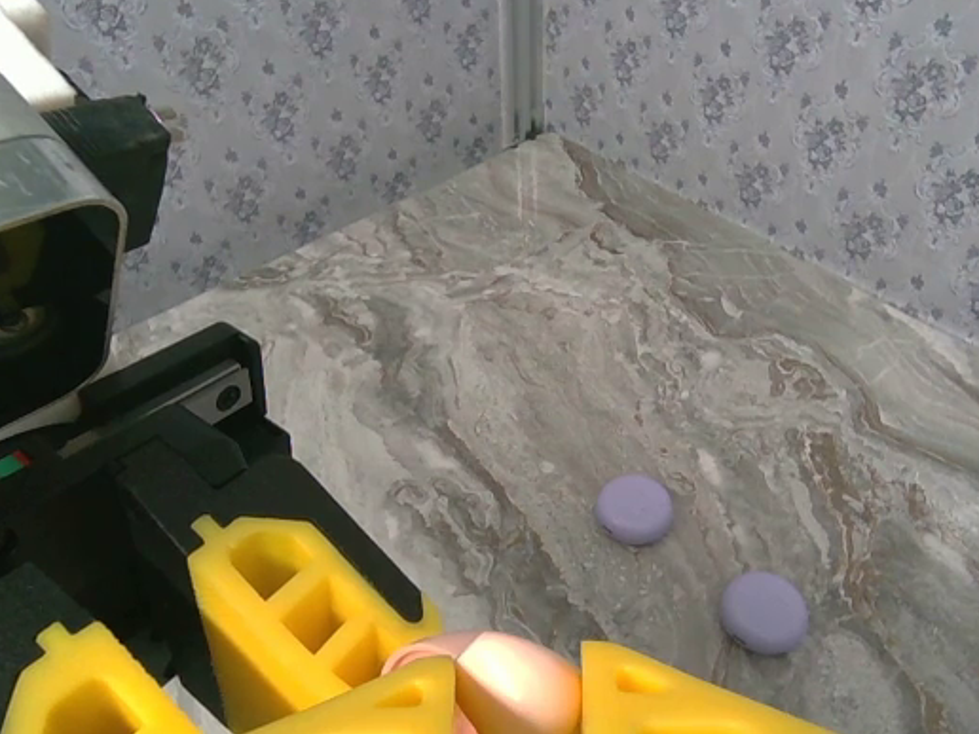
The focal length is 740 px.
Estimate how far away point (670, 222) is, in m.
0.731
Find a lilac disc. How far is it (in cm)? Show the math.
Pixel: (634, 511)
Endpoints: (609, 483), (662, 535)
Apparent size = √((662 - 609)² + (535 - 483)²) = 74 px
Actual size ≈ 4.8 cm
Depth = focal length · actual size / apparent size = 740 · 4.8 / 74 = 48.0 cm
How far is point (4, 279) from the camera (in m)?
0.079
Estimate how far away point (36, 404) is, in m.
0.103
